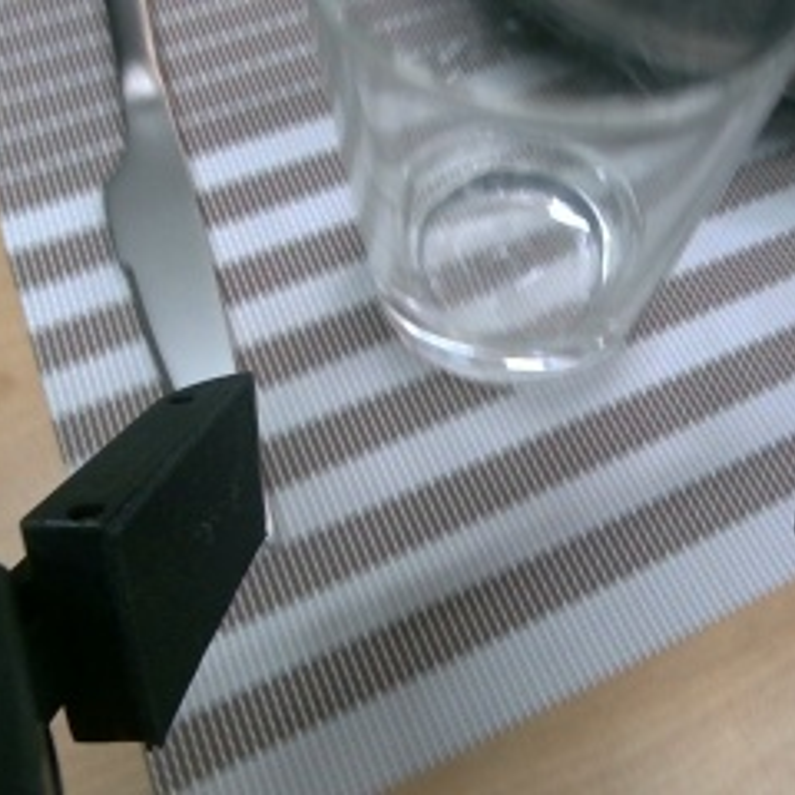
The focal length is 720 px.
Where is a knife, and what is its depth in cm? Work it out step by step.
Pixel: (160, 250)
Opposite edges: (105, 205), (191, 182)
Apparent size = sqrt((191 - 105)**2 + (205 - 182)**2) = 89 px
True size ~ 2.1 cm
Distance = focal length * true size / apparent size = 720 * 2.1 / 89 = 17.0 cm
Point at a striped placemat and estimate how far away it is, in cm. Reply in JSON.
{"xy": [693, 498], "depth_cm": 15.1}
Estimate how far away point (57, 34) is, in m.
0.19
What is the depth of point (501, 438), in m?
0.15
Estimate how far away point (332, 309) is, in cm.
16.4
